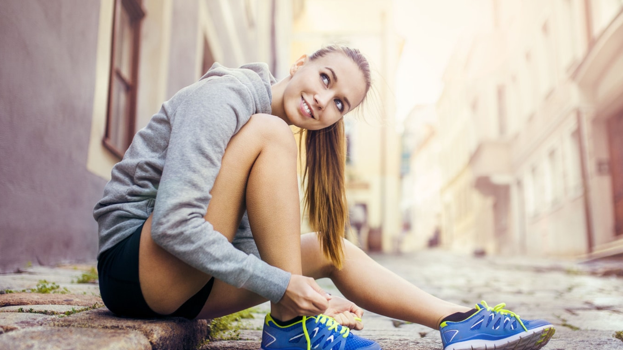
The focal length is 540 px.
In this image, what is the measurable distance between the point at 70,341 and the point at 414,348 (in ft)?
3.85

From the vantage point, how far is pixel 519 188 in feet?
49.8

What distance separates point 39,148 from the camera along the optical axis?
2.96 meters

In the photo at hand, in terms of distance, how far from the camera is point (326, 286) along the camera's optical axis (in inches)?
178

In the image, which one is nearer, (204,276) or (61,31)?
(204,276)

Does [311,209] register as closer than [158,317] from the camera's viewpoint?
No

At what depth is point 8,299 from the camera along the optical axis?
1909 millimetres

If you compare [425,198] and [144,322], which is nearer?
[144,322]

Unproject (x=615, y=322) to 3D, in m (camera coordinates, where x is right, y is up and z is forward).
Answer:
(1.52, -0.74, 2.65)

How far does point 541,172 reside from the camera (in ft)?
42.2

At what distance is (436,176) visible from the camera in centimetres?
3438

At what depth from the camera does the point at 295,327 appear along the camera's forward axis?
1573 mm

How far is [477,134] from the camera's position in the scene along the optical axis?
19569 mm

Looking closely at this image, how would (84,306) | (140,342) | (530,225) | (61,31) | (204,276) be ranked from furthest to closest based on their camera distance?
(530,225) > (61,31) > (84,306) > (204,276) > (140,342)

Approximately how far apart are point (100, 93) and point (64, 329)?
272cm

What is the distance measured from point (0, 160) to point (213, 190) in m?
1.63

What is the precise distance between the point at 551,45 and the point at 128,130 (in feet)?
34.6

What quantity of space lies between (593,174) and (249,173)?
9.56 meters

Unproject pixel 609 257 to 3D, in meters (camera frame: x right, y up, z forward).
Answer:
(4.42, -1.22, 7.87)

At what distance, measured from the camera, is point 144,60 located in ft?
15.7

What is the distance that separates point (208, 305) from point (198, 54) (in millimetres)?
4782

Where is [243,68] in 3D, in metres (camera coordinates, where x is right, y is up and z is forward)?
(-0.23, 0.36, 1.82)

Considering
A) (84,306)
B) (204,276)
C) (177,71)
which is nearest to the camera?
(204,276)
